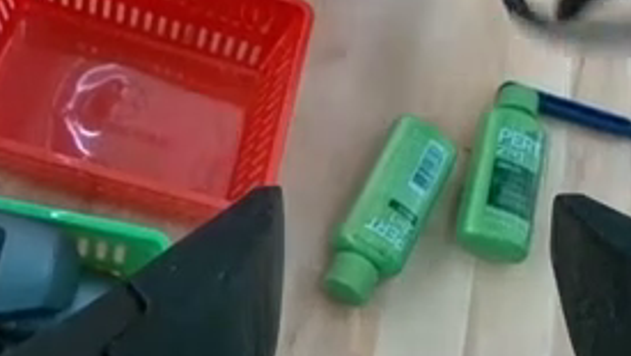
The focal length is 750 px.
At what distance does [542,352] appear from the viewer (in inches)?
14.73

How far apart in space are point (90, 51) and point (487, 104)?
0.720ft

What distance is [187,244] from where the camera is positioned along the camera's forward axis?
8.7cm

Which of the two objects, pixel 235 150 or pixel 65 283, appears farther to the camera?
pixel 235 150

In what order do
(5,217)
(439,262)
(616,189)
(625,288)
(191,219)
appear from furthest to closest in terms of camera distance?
(616,189) > (439,262) > (191,219) > (5,217) > (625,288)

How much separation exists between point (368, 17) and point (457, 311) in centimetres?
17.3

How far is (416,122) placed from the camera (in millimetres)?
379

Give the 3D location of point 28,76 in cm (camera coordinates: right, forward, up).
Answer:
(-13.7, 35.8, 4.9)

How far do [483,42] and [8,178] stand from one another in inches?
10.73

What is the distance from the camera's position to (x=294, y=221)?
14.44 inches

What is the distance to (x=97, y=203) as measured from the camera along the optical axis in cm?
34.3

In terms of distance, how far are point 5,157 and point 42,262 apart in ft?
0.205

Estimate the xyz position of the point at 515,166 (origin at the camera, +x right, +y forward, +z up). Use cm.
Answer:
(10.3, 38.2, 0.6)

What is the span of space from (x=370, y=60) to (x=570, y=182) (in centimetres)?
13.3

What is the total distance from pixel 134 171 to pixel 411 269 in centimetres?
14.2

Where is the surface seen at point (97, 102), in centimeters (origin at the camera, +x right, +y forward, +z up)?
(-10.5, 36.2, 3.7)

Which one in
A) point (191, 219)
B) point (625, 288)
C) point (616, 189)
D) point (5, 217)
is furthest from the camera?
point (616, 189)

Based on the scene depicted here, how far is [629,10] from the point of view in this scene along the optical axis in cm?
48.9

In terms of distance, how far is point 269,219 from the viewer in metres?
0.096

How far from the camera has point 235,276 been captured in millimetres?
80

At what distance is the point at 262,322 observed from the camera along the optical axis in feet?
0.306

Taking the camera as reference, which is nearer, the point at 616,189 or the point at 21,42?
the point at 21,42

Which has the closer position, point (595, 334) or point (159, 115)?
point (595, 334)
